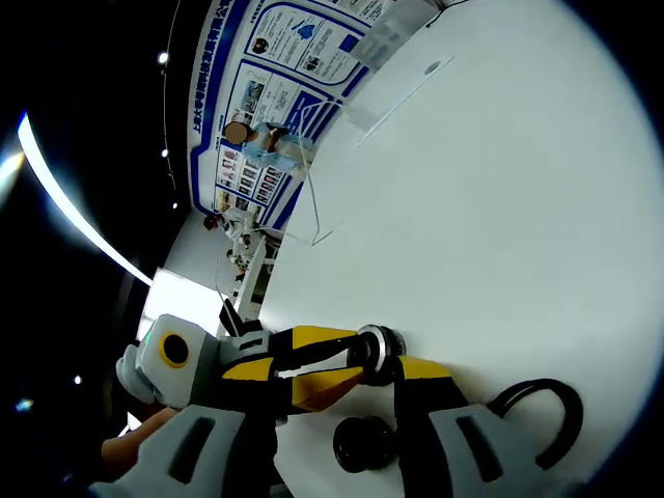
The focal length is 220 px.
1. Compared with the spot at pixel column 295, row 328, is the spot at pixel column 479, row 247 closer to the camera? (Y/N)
Y
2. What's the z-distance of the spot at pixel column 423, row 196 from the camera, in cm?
17.3 cm
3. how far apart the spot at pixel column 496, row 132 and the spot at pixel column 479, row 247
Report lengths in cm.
9.5 cm
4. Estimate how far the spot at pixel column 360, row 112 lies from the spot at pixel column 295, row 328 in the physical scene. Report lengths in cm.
38.3 cm
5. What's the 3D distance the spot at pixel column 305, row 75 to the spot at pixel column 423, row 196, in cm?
218.4 cm
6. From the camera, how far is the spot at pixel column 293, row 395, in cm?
11.1 cm
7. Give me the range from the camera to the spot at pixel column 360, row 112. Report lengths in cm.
34.6 cm
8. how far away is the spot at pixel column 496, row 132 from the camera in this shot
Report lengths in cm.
11.1 cm
